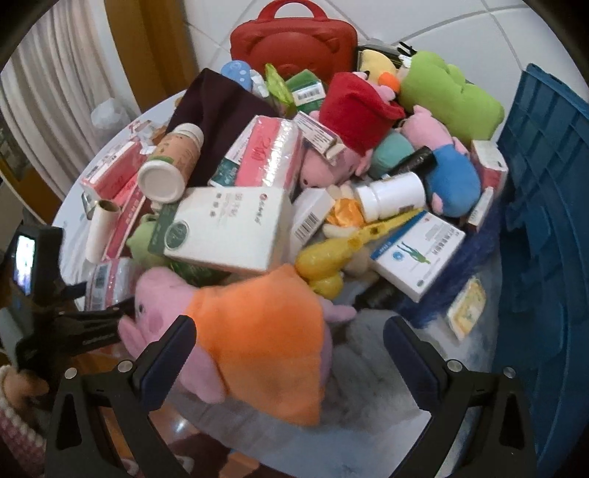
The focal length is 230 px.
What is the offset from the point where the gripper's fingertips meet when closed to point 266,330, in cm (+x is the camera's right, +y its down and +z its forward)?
(-1.7, 1.4, 0.5)

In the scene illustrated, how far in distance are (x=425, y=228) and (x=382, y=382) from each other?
17.0cm

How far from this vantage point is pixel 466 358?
18.3 centimetres

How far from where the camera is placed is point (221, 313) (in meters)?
0.139

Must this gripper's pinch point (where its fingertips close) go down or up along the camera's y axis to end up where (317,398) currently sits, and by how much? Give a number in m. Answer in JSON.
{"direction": "down", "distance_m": 0.060}

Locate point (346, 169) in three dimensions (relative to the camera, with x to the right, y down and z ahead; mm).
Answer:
(57, -85, 225)

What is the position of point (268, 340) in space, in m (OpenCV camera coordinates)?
(-0.014, 0.056, 0.131)

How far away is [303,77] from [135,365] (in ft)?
0.946

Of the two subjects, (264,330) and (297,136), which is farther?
(297,136)

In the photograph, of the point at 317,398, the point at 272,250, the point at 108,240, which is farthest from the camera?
the point at 108,240

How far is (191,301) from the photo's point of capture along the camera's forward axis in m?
0.146

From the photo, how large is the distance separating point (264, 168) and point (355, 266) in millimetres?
131

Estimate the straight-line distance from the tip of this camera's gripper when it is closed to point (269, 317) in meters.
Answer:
0.018

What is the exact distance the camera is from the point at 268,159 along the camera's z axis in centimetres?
19.7

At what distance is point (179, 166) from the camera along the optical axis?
7.14 inches

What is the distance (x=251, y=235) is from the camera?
7.00 inches

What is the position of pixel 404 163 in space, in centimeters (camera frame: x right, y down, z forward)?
(13.2, -10.2, 22.9)

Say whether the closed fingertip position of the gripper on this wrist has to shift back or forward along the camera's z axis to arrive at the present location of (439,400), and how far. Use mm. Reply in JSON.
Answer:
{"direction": "back", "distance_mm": 74}

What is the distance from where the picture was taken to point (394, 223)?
0.216 m

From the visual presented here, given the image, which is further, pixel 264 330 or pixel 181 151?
pixel 181 151

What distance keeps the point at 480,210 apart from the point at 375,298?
18.1cm

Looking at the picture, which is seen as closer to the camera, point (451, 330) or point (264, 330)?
point (264, 330)

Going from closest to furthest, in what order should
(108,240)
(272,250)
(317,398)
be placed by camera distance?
(317,398)
(272,250)
(108,240)

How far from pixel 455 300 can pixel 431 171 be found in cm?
15.7

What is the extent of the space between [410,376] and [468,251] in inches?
8.27

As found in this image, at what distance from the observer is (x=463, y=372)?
0.060m

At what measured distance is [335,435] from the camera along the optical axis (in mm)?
169
